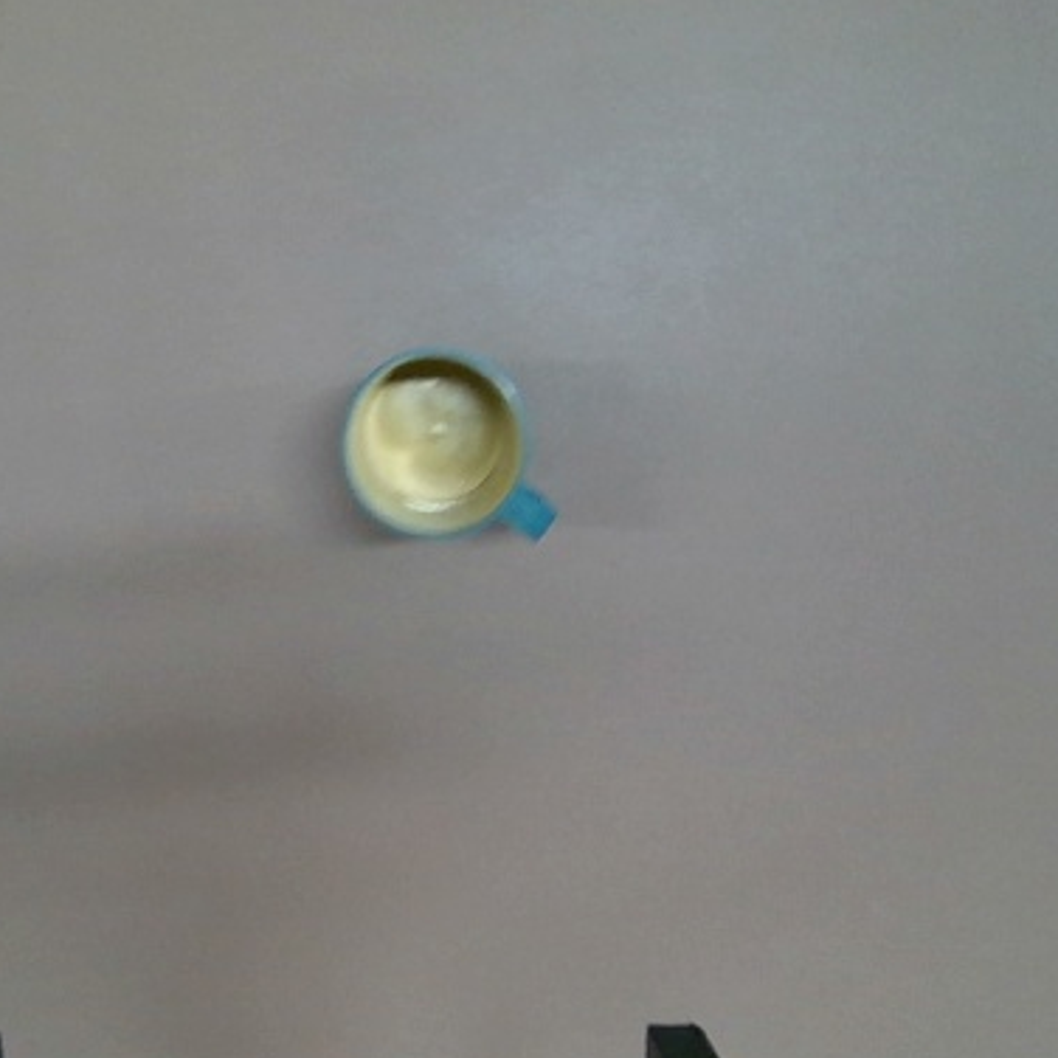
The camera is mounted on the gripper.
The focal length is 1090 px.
width of the cup in scene	95 mm.
depth of the cup	568 mm.
